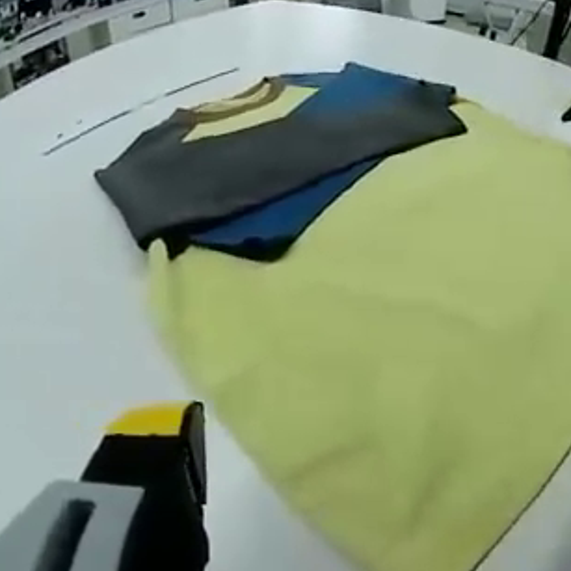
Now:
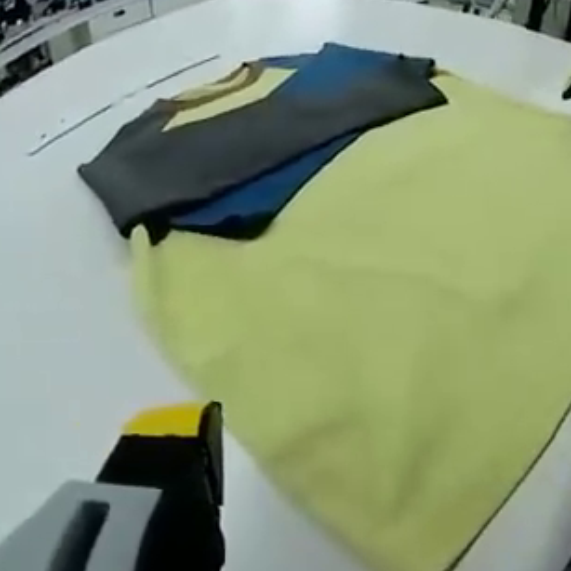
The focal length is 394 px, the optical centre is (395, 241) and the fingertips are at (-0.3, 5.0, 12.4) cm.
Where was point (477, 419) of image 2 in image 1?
[490, 442]
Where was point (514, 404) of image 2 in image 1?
[526, 428]
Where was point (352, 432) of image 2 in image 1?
[367, 454]
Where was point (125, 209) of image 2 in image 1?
[142, 220]
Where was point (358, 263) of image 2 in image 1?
[376, 290]
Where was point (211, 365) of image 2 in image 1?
[228, 384]
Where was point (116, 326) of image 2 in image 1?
[131, 338]
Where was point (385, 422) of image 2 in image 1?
[400, 444]
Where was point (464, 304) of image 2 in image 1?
[476, 333]
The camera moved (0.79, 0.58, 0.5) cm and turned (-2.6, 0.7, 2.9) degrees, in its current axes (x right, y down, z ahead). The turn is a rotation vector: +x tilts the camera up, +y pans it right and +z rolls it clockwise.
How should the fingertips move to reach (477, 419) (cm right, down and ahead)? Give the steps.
In image 1: (490, 442)
Lens distortion: too large to triangulate
Depth by eye ≈ 14.4 cm
Right of the camera ≈ 3.3 cm
Down from the camera ≈ 7.2 cm
Offset = (right, down, depth) - fingertips = (3.3, 7.2, 14.4) - (-0.3, 5.0, 12.4) = (3.6, 2.2, 2.0) cm
Between the fingers? no
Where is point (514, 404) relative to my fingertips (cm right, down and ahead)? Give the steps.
In image 1: (526, 428)
Lens distortion: too large to triangulate
Depth by eye ≈ 14.9 cm
Right of the camera ≈ 5.0 cm
Down from the camera ≈ 6.8 cm
Offset = (right, down, depth) - fingertips = (5.0, 6.8, 14.9) - (-0.3, 5.0, 12.4) = (5.3, 1.8, 2.5) cm
Between the fingers? no
